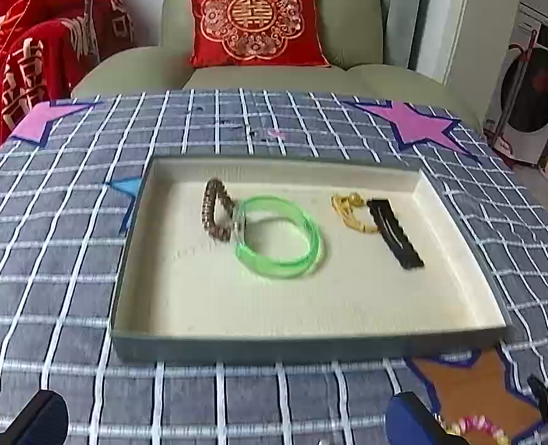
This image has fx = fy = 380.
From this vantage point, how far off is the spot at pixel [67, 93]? 87.1 centimeters
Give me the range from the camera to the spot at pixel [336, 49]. 119.6 centimeters
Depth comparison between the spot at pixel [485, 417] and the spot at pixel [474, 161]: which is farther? The spot at pixel [474, 161]
